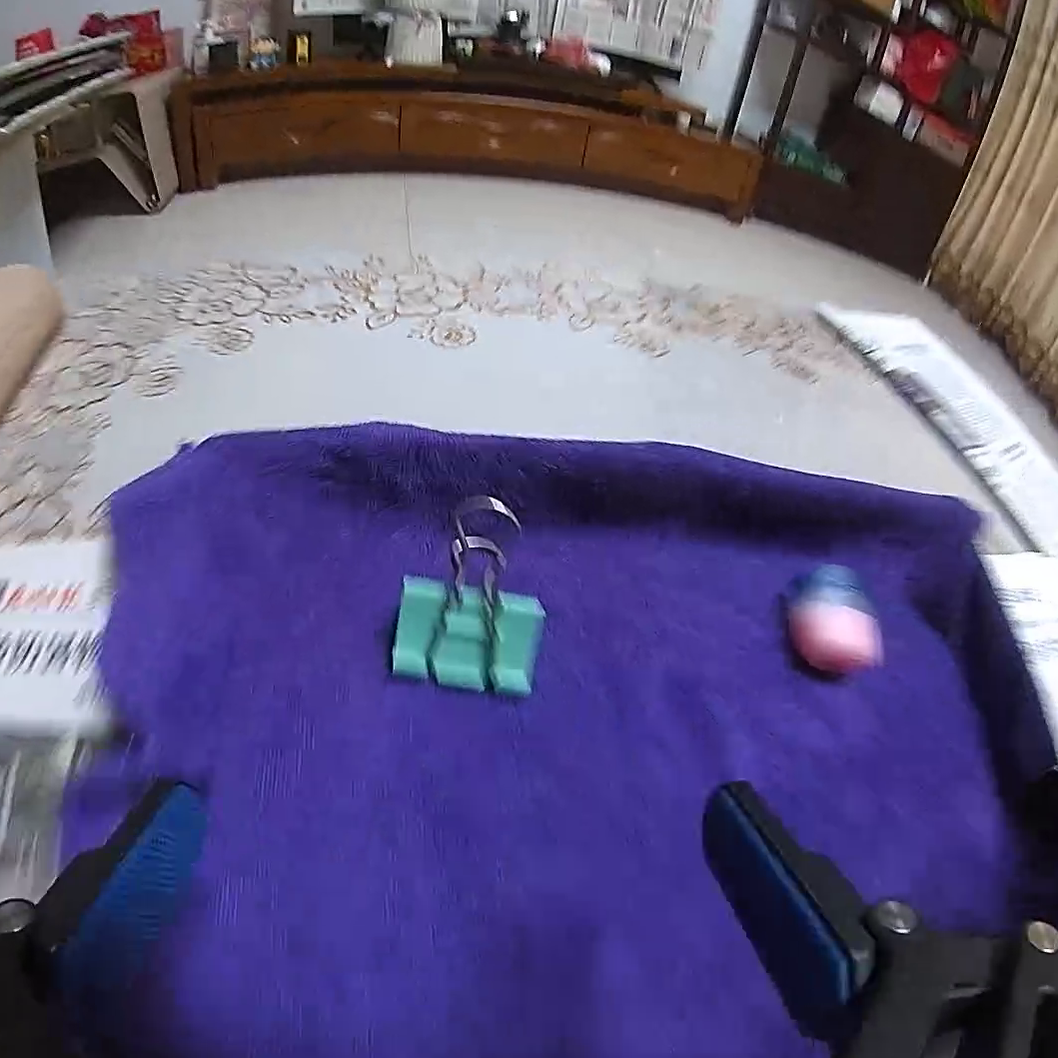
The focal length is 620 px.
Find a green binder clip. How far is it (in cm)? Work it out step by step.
Location: (465, 636)
Endpoints: (404, 581), (538, 602)
Size in the image = sqrt((538 - 404)^2 + (602 - 581)^2) = 136 px
Real size: about 3.9 cm
Distance = focal length * real size / size in the image = 620 * 3.9 / 136 = 17.8 cm
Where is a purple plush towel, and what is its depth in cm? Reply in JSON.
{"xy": [454, 939], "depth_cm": 14.5}
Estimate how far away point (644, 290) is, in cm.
35.3
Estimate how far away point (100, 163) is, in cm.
123.7
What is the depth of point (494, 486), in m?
0.205
